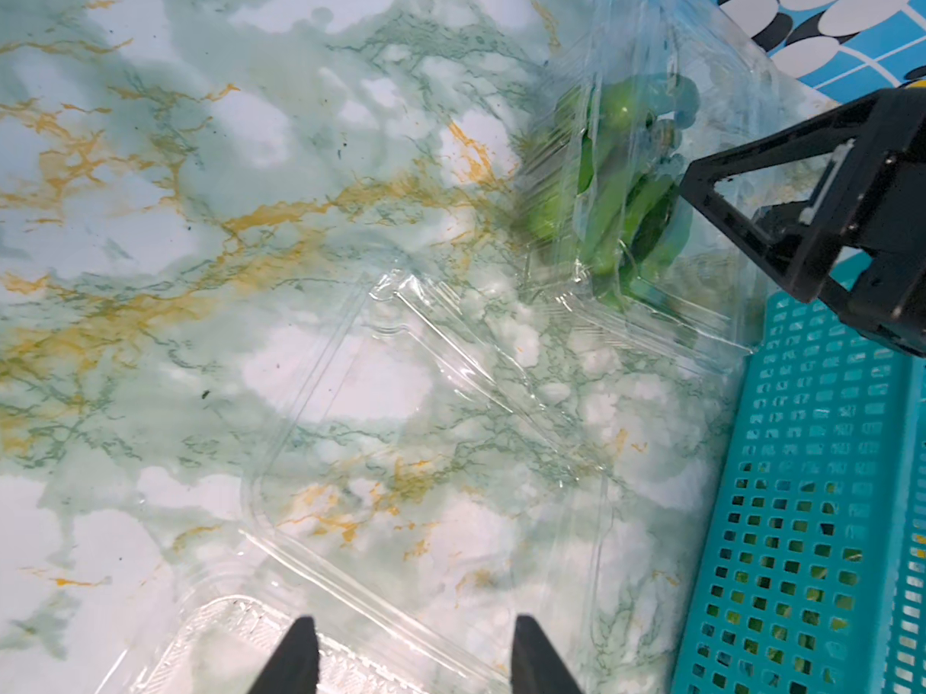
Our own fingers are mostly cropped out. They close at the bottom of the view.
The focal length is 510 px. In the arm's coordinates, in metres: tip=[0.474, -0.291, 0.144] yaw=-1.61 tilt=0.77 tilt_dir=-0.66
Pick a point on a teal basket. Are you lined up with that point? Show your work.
Teal basket: at (876, 685)
Where the gripper would land if lowered vertically: (250, 530)
Gap right in the image: about 0.232 m
Gap up in the image: about -0.062 m
Image right, in the arm's axes = (cos(yaw), sin(yaw)) = (cos(-1.61), sin(-1.61)) = (-0.039, -0.999)
Image up, in the arm's axes = (-sin(yaw), cos(yaw)) = (0.999, -0.039)
Move = gap right * image right + gap up * image up = 0.232 * (-0.039, -0.999) + (-0.062) * (0.999, -0.039) = (-0.071, -0.229) m
Target = tip + move = (0.474, -0.291) + (-0.071, -0.229) = (0.403, -0.520) m
Distance to move = sqrt((-0.071)^2 + (-0.229)^2) = 0.240 m
Lined up (within 0.02 m)? 0.240 >= 0.02, so no
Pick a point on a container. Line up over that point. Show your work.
Container: at (687, 276)
Where the gripper would land if lowered vertically: (250, 530)
Gap right in the image: about 0.274 m
Gap up in the image: about 0.130 m
Image right, in the arm's axes = (cos(yaw), sin(yaw)) = (cos(-1.61), sin(-1.61)) = (-0.039, -0.999)
Image up, in the arm's axes = (-sin(yaw), cos(yaw)) = (0.999, -0.039)
Move = gap right * image right + gap up * image up = 0.274 * (-0.039, -0.999) + 0.130 * (0.999, -0.039) = (0.119, -0.279) m
Target = tip + move = (0.474, -0.291) + (0.119, -0.279) = (0.593, -0.570) m
Distance to move = sqrt(0.119^2 + (-0.279)^2) = 0.303 m
Lined up to begin with (within 0.02 m)? 0.303 >= 0.02, so no
